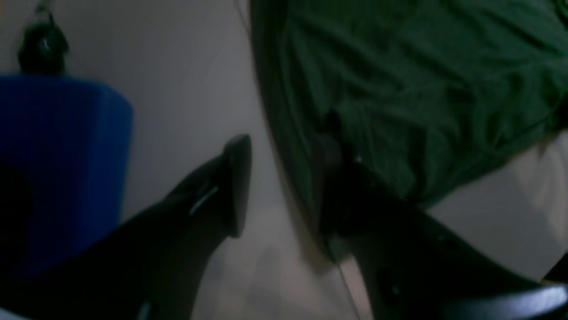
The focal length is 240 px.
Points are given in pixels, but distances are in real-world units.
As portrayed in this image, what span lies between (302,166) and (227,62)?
96 mm

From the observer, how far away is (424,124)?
0.637ft

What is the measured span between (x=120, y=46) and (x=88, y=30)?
0.078ft

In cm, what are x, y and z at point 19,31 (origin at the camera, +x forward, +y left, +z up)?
(15.9, 18.4, 8.9)

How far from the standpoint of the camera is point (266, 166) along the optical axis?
17.6 cm

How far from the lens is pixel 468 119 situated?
202 mm

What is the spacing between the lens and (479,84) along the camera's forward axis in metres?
0.209

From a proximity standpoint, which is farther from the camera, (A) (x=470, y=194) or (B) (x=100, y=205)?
(A) (x=470, y=194)

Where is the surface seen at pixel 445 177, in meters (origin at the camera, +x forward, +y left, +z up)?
(0.192, -0.126, -0.012)

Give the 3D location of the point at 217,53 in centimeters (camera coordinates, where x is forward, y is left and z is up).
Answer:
(17.9, 5.3, 8.2)

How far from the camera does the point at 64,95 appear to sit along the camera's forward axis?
0.394ft

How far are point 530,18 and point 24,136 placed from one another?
1.316 ft

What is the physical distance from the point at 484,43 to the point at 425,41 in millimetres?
61

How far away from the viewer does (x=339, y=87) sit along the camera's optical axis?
189mm

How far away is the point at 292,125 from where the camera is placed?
181 millimetres

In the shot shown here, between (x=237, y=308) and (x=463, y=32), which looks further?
(x=463, y=32)

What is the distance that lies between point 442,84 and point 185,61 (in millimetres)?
209

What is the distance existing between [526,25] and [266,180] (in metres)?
0.288

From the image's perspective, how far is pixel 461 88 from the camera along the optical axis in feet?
0.675

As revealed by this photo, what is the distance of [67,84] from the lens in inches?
4.76

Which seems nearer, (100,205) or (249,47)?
(100,205)
